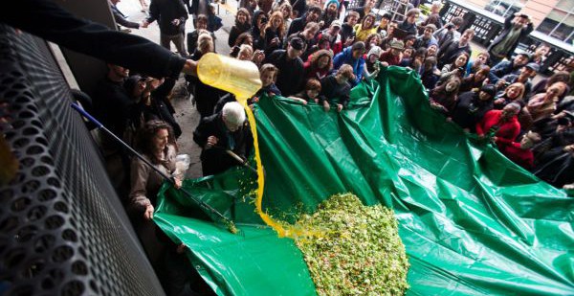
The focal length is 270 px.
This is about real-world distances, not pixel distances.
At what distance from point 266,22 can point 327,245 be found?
12.4 ft

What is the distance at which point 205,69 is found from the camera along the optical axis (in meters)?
1.12

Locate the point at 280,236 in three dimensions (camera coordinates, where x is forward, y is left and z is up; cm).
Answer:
(255, 6, -85)

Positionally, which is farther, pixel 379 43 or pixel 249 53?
pixel 379 43

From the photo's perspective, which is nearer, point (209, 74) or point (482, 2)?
point (209, 74)

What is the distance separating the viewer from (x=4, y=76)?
615 mm

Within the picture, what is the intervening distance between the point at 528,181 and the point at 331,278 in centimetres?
284

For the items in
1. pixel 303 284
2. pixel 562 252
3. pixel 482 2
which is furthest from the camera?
pixel 482 2

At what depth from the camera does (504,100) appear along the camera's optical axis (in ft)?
13.9

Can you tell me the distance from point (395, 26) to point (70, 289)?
641 centimetres

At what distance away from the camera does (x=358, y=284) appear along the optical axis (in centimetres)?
253

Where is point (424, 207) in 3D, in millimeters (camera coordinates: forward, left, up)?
(3043, -1574, -680)

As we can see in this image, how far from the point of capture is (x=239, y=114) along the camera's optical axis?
2439 mm

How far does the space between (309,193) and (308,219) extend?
0.27m

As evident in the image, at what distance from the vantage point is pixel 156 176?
2232 millimetres

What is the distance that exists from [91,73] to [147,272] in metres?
2.28

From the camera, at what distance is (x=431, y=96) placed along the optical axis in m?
4.27

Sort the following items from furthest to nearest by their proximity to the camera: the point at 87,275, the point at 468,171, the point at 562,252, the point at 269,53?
the point at 269,53 → the point at 468,171 → the point at 562,252 → the point at 87,275

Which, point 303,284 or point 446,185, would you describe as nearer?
point 303,284

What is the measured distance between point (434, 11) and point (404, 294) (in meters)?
7.22

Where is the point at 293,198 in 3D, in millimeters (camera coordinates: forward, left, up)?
(2822, -66, -539)

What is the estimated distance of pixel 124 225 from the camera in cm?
115

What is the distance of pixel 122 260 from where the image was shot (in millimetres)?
728
